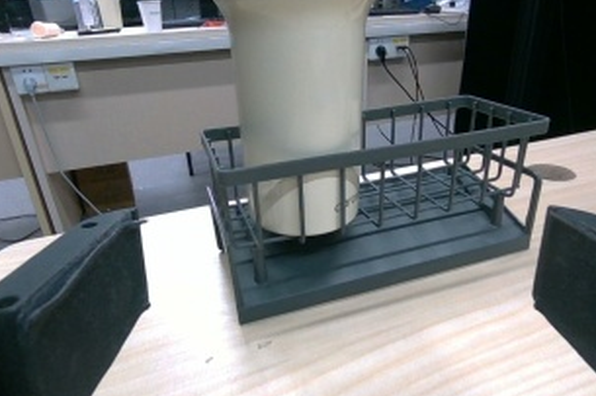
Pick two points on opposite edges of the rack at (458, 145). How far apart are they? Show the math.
Physical size ≈ 13.7 cm
Opposite edges: (372, 110), (395, 282)
Size in pixels = √((395 − 372)² + (282 − 110)²) = 174 px
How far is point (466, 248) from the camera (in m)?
0.313
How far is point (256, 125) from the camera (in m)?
0.248
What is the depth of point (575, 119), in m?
1.366
